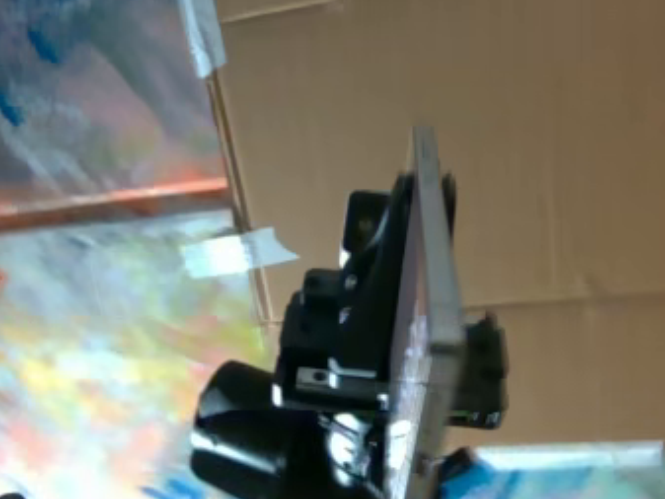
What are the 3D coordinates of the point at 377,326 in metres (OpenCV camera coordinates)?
(0.018, 0.030, 0.248)

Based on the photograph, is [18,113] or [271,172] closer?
[271,172]

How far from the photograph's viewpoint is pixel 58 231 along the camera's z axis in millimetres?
914

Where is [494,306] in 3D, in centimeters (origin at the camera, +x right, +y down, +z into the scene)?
(20.2, 7.2, 79.3)

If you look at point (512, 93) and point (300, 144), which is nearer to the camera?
point (512, 93)

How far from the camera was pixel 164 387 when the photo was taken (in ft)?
3.12

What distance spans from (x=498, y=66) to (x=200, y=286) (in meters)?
0.48

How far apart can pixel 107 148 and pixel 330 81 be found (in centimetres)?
31.6

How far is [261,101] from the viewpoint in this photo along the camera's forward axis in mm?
790

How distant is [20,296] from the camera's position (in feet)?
3.16

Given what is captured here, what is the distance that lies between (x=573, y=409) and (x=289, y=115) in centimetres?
51.6

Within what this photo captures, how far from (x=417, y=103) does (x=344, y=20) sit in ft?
0.41

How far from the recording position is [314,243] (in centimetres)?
82.7

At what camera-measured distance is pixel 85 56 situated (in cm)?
82.6

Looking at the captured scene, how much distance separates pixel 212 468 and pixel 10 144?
2.348 feet

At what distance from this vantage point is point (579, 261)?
0.76 meters

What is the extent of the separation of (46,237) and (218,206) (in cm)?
27.3

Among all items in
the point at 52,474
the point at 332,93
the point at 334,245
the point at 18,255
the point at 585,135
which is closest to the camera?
the point at 585,135

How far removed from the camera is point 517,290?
30.85 inches

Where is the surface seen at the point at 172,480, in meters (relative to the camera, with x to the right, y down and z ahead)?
(-0.251, 0.363, 0.988)

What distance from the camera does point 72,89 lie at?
2.766 feet

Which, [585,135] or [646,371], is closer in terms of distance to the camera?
[585,135]

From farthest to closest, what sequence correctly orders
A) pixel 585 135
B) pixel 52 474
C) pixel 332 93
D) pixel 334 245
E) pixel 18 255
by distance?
pixel 52 474, pixel 18 255, pixel 334 245, pixel 332 93, pixel 585 135
